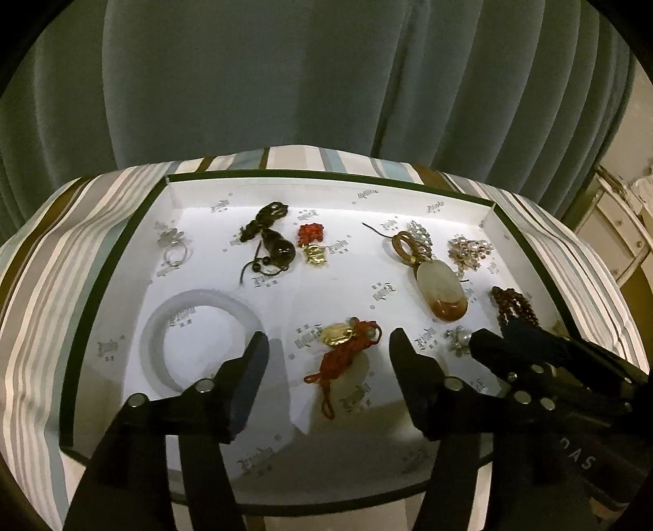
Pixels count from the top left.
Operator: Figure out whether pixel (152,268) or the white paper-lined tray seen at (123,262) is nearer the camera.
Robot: white paper-lined tray seen at (123,262)
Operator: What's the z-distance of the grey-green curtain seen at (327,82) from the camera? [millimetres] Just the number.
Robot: 401
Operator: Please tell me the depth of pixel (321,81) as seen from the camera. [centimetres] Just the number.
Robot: 39.9
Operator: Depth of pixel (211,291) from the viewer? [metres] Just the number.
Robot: 0.144
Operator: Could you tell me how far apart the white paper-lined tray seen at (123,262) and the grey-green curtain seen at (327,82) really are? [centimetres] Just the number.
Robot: 49.0
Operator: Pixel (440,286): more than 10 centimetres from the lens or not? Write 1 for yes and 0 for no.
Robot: 1
